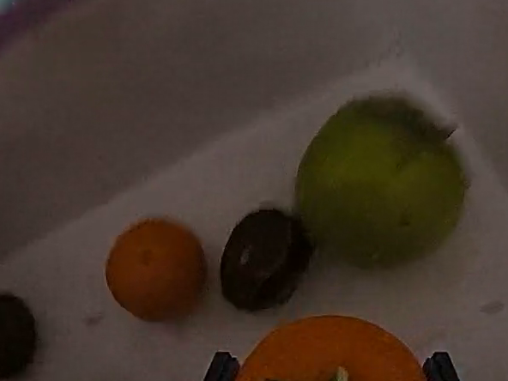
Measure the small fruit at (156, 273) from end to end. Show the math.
Actual size: about 4.1 cm
Edges: (156, 219), (156, 321)
Size in the image = 321 - 219 = 102 px
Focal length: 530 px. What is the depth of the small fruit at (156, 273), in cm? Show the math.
Depth = focal length * actual size / size in the image = 530 * 4.1 / 102 = 21.3 cm
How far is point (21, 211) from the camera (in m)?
0.217
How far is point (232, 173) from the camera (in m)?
0.246
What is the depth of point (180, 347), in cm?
22.2
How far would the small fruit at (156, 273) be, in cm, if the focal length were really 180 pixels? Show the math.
Depth = focal length * actual size / size in the image = 180 * 4.1 / 102 = 7.2 cm
